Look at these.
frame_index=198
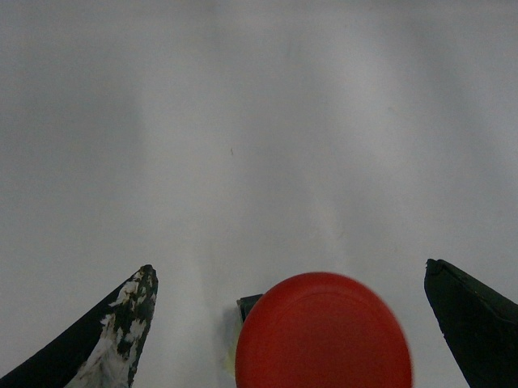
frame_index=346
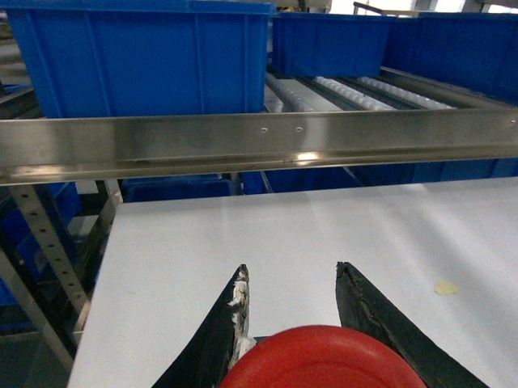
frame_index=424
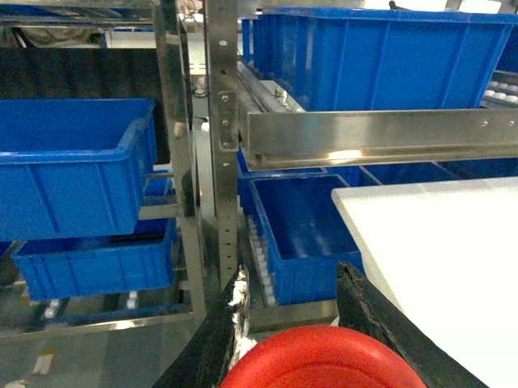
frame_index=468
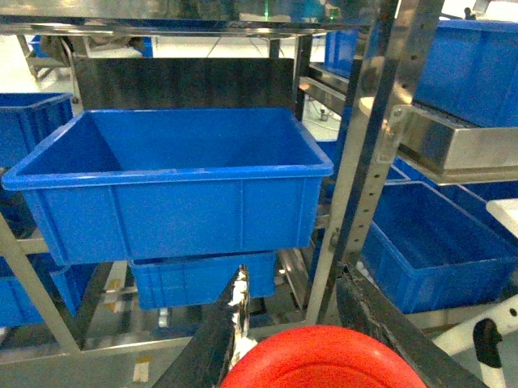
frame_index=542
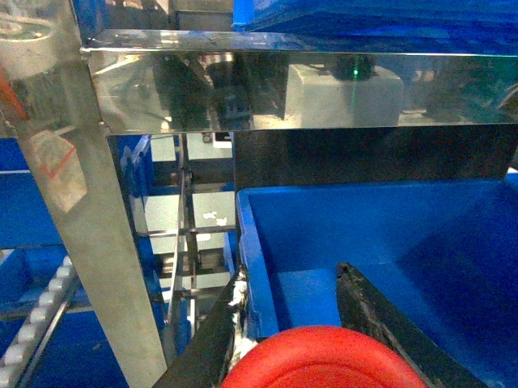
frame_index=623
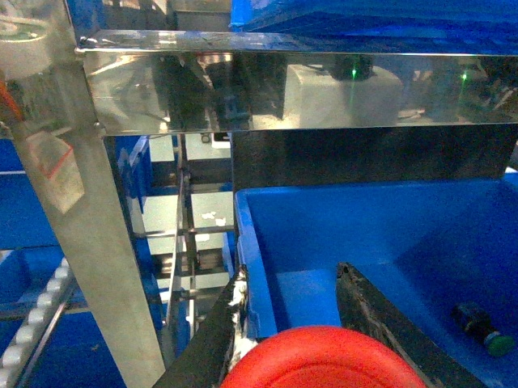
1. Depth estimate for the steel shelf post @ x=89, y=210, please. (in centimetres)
~16.4 cm
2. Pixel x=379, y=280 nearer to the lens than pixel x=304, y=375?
No
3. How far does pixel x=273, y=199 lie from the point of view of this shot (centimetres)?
~49.5 cm
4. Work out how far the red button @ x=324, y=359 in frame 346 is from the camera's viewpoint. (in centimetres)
~6.1 cm
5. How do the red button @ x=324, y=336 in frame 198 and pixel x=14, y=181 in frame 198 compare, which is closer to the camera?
The red button @ x=324, y=336 in frame 198
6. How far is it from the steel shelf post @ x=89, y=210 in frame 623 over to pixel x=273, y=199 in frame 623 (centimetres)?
~34.6 cm
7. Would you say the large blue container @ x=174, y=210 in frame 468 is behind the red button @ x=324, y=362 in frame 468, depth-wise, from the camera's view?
Yes
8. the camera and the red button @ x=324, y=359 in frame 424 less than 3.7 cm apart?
No
